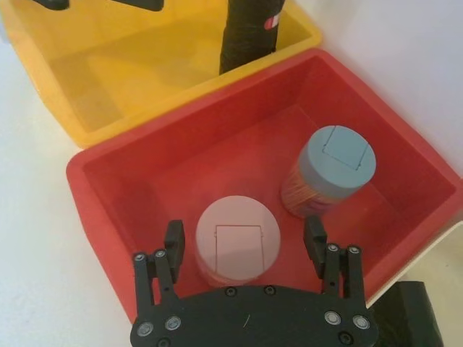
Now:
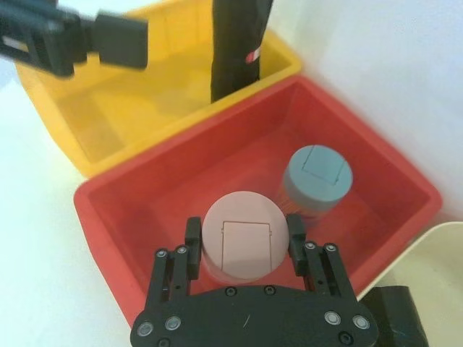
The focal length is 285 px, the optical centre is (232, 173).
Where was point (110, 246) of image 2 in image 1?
[106, 226]
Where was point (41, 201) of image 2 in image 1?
[30, 172]
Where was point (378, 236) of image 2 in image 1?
[392, 228]
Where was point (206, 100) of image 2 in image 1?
[214, 71]
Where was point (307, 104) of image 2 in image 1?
[326, 81]
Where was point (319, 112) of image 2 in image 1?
[338, 90]
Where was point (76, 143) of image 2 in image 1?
[70, 109]
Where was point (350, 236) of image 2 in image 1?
[362, 226]
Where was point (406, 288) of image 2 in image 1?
[423, 284]
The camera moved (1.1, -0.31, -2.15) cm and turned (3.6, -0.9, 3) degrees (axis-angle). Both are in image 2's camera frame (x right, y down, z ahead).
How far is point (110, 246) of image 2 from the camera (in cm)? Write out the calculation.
Match in image 1: (106, 226)
Lens distortion: small
Corrected for the turn = (106, 226) rotated by (-3.6, 0.9, -3) degrees = (113, 251)
Disparity in y = 251 - 246 = 5 px, too small to triangulate
Depth by eye ≈ 19.0 cm
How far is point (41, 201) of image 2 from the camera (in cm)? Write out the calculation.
Match in image 1: (30, 172)
Lens distortion: small
Corrected for the turn = (30, 172) rotated by (-3.6, 0.9, -3) degrees = (37, 200)
Disparity in x = 37 - 41 = -4 px, too small to triangulate
Depth by eye ≈ 27.4 cm
